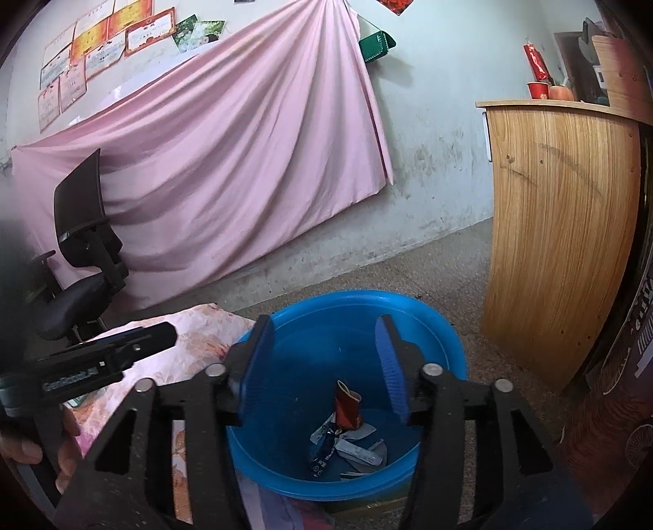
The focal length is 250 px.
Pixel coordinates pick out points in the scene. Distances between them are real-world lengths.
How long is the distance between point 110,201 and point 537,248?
149.0cm

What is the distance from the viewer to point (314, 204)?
1.057 metres

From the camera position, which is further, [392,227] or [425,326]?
[392,227]

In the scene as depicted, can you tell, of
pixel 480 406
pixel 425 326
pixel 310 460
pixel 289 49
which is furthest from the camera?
pixel 289 49

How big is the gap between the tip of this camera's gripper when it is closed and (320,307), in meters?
0.222

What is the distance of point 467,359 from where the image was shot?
0.660m

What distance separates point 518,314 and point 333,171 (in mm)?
891

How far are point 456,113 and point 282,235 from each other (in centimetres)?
123.0

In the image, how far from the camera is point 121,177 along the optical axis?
793 millimetres

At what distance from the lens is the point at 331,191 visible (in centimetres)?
107.2

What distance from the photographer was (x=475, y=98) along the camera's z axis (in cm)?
113.0

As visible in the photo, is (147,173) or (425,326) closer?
(425,326)

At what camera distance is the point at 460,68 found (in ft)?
3.391

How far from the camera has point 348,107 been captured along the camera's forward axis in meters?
0.942

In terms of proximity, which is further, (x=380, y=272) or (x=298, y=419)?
(x=380, y=272)

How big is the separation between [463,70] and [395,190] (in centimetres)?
99.5

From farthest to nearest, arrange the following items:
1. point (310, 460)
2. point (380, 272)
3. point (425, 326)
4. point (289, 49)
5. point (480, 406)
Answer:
point (380, 272), point (289, 49), point (310, 460), point (425, 326), point (480, 406)

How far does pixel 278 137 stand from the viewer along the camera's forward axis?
36.78 inches

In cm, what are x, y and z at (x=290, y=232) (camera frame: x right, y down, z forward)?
(-13.5, -11.5, 107.6)

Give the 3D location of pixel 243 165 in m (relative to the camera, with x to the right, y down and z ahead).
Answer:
(-0.324, -0.388, 0.950)

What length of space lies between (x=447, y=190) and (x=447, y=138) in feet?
1.024

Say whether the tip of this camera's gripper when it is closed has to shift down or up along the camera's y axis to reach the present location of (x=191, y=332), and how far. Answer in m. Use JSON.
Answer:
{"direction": "down", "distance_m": 0.061}

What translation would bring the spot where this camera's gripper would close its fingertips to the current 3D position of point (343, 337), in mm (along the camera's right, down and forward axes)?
(32, 81, 232)

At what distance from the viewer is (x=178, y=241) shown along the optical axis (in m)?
0.949

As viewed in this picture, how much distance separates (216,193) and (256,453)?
0.965 m

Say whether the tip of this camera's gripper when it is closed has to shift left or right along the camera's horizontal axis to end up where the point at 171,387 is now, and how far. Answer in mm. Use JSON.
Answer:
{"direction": "left", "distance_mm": 50}

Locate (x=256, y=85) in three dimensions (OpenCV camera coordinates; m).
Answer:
(-0.267, -0.712, 0.822)
